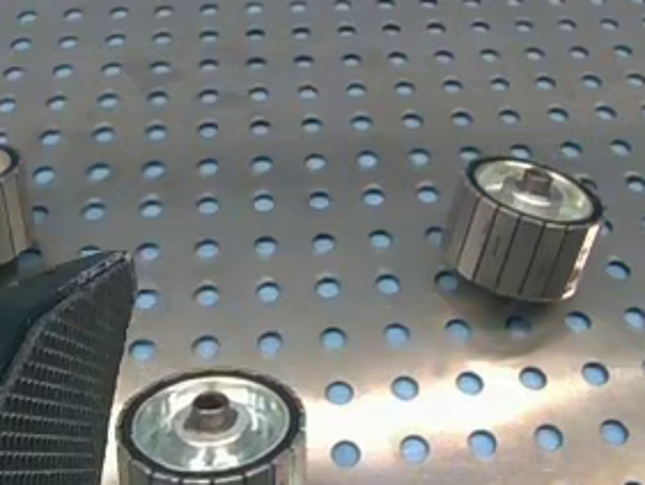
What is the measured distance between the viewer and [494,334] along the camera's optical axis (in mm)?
224

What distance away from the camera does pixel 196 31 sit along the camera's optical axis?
299mm

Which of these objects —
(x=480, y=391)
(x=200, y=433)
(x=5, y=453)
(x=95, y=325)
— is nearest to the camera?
(x=5, y=453)

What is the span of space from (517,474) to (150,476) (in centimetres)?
8.1

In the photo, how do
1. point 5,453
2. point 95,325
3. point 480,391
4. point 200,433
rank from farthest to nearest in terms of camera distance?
point 480,391 → point 200,433 → point 95,325 → point 5,453

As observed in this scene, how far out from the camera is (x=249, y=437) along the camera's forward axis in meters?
0.17

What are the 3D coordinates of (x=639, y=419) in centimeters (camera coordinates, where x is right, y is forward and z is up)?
(7.2, 20.9, -4.0)

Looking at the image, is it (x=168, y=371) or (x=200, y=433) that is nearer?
(x=200, y=433)

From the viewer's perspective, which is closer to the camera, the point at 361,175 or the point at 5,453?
the point at 5,453

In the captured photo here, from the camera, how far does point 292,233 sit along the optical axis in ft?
0.80

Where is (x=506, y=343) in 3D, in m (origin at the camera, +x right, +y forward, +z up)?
(0.045, 0.222, -0.024)

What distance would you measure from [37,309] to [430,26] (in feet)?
0.81

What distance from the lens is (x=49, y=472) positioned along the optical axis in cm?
7.9

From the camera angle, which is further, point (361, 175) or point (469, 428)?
point (361, 175)

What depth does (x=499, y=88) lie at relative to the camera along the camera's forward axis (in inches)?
11.35

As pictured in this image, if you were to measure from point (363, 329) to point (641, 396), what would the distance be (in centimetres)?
6.6

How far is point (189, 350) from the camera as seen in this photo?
8.59 inches

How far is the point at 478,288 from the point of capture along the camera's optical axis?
0.763 ft

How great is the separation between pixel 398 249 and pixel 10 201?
9.8cm

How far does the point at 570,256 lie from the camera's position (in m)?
0.21

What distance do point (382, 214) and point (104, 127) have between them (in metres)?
0.09

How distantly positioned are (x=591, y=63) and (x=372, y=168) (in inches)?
3.57

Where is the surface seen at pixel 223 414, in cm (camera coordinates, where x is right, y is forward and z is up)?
(-1.8, 17.3, -3.2)
